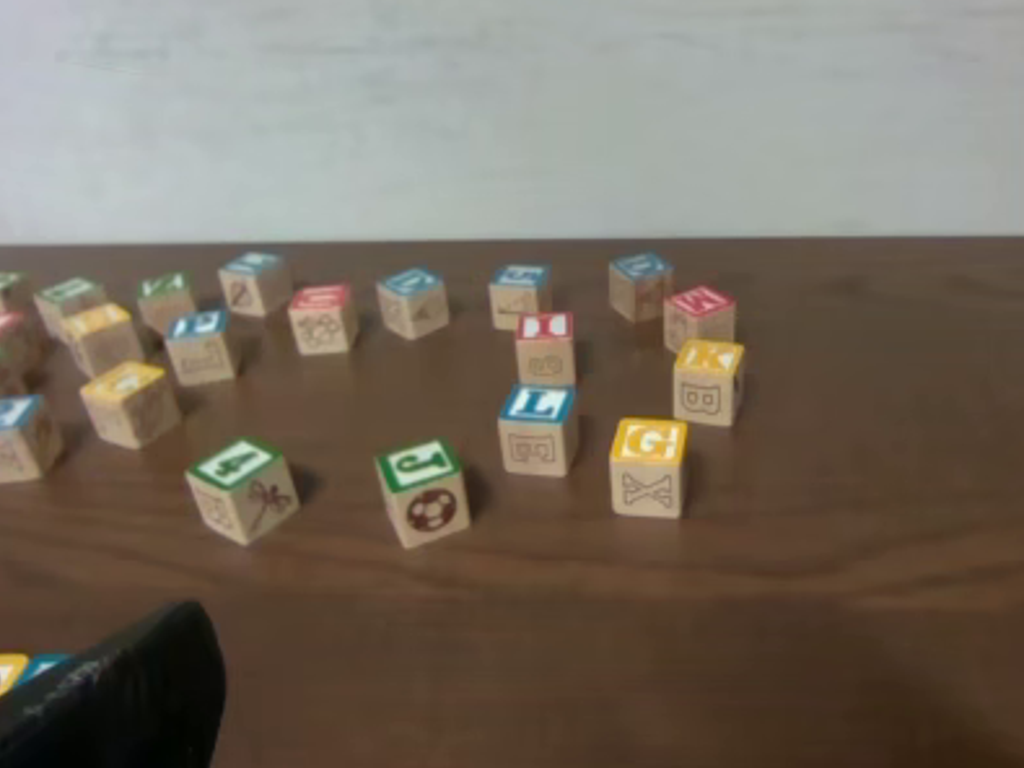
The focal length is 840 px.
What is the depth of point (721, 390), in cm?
40.5
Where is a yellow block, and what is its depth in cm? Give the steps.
Pixel: (649, 442)
Opposite edges: (616, 438), (683, 444)
Size in the image = sqrt((683 - 616)**2 + (444 - 438)**2) = 67 px
Physical size ~ 2.9 cm
Distance from the camera = focal length * physical size / size in the image = 840 * 2.9 / 67 = 36.4 cm
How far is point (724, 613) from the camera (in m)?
0.31
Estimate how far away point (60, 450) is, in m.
0.42
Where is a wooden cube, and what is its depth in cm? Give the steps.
Pixel: (239, 481)
Opposite edges: (204, 516), (286, 466)
Size in the image = sqrt((286 - 204)**2 + (516 - 466)**2) = 96 px
Physical size ~ 4.0 cm
Distance from the camera = focal length * physical size / size in the image = 840 * 4.0 / 96 = 35.0 cm
